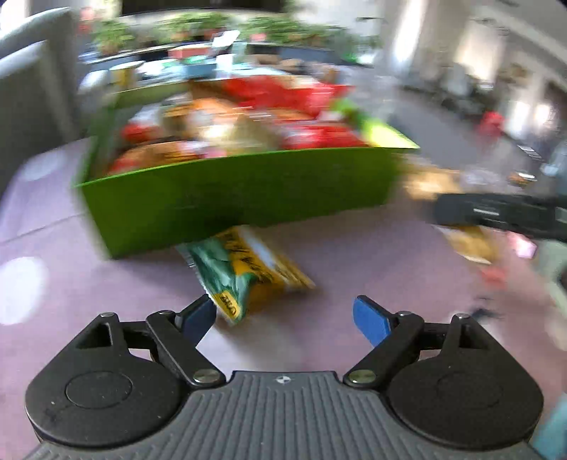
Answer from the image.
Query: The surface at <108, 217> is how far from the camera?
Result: Around 14.4 centimetres
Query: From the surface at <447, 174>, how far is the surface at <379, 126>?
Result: Around 14.2 centimetres
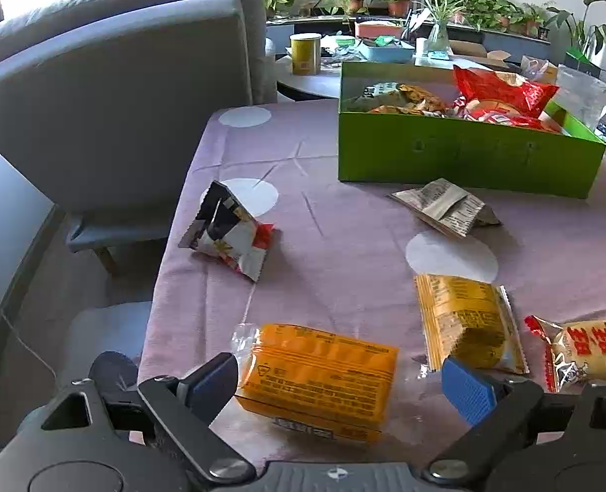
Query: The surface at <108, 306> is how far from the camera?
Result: Around 91.7 centimetres
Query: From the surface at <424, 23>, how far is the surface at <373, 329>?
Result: Around 145.0 centimetres
